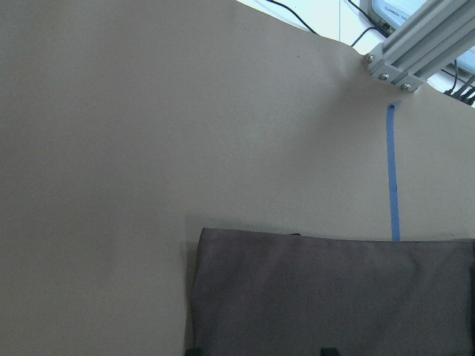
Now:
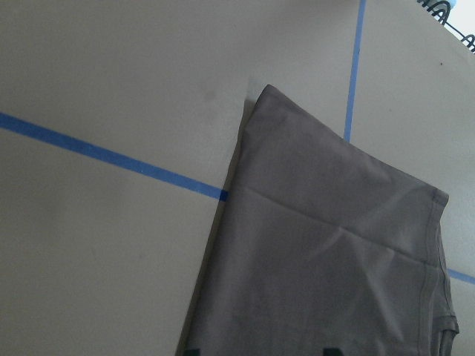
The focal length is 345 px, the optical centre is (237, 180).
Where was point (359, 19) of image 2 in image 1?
[389, 148]
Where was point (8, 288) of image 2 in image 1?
out of view
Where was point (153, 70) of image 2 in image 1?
[128, 314]
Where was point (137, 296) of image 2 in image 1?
out of view
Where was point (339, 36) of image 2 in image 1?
[368, 179]
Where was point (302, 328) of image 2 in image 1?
out of view
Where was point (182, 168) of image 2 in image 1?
out of view
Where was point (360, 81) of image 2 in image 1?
[405, 229]
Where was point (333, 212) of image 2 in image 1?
out of view
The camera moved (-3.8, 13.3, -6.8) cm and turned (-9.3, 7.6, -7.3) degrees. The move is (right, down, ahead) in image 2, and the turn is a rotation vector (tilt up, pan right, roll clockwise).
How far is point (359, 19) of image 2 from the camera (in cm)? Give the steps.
In image 1: (389, 148)
Lens distortion: small
Without the rotation = (389, 148) rotated by (9.3, -7.6, 7.3) degrees = (346, 110)
Disparity in y = 110 - 19 = 91 px
Pixels from centre = 110 - 180 = -70 px
Depth = (focal length × move down - pixels from centre × move ahead) / disparity = (345 × 13.3 - (-70) × (-6.8)) / 91 = (4588.5 - 476) / 91 = 4112.5 / 91 = 45.2 cm
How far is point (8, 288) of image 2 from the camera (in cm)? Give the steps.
In image 1: out of view, so can't triangulate
Depth by eye ≈ 21.8 cm
